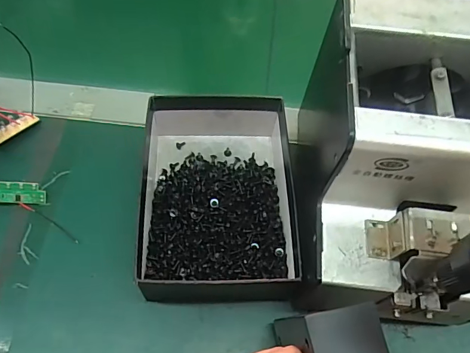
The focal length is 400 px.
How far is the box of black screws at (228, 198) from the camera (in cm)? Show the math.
Edge pixels: (218, 95), (218, 302)
True size ≈ 16.8 cm
Size in the image = 302 - 95 = 207 px
Distance from the camera = focal length * true size / size in the image = 400 * 16.8 / 207 = 32.5 cm
